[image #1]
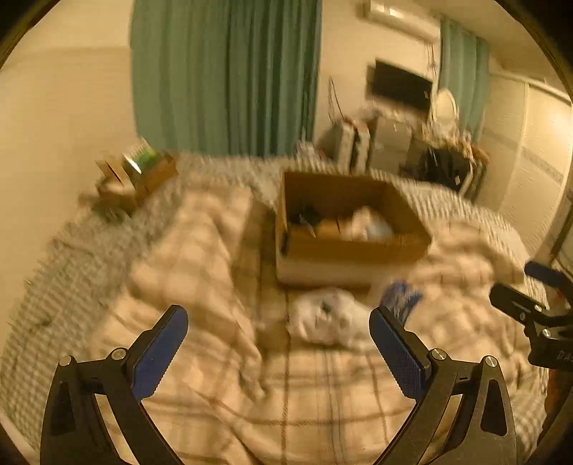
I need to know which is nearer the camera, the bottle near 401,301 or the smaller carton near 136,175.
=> The bottle
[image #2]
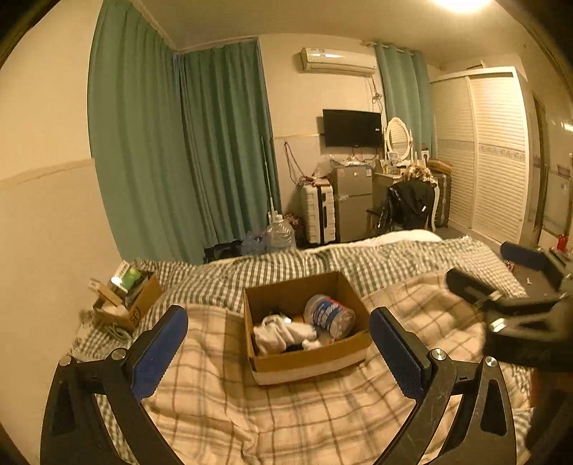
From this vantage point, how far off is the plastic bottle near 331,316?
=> 37.4 cm
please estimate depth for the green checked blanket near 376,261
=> 58.1 cm
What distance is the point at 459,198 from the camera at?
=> 200.4 cm
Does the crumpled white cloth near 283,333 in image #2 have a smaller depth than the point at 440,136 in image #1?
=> Yep
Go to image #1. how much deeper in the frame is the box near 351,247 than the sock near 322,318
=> 3.4 cm
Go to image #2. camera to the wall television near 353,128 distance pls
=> 213.3 cm
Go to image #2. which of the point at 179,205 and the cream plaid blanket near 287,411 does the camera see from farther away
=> The point at 179,205
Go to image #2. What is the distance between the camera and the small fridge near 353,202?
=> 211.5 cm
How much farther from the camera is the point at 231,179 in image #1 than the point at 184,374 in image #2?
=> 11.9 cm
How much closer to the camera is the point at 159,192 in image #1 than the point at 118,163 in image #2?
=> 44.0 cm
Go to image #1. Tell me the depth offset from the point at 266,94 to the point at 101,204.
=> -145.2 cm
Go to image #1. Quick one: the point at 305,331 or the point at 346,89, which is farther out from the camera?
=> The point at 346,89
